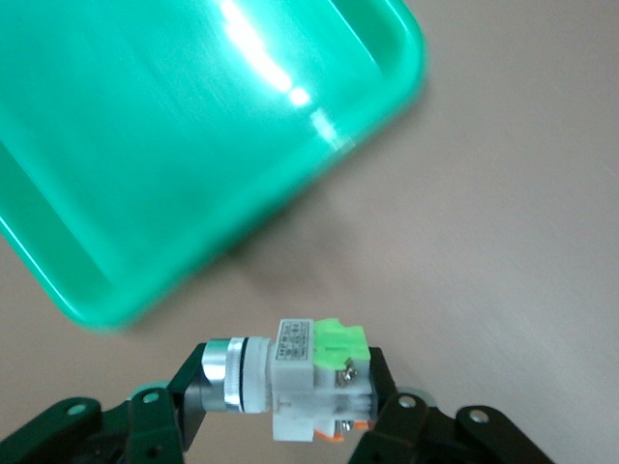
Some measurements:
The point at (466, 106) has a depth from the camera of two hundred five millimetres.
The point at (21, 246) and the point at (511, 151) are two hundred eighty-five millimetres apart.
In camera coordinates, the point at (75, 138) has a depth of two hundred thirty-one millimetres.
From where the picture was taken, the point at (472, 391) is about two hundred twenty-three millimetres away.
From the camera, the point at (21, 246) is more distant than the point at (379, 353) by sixty-seven millimetres.
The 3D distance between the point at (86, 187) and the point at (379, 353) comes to two hundred four millimetres.
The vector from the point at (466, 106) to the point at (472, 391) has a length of one hundred sixty-six millimetres.
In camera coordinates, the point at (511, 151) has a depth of two hundred five millimetres.
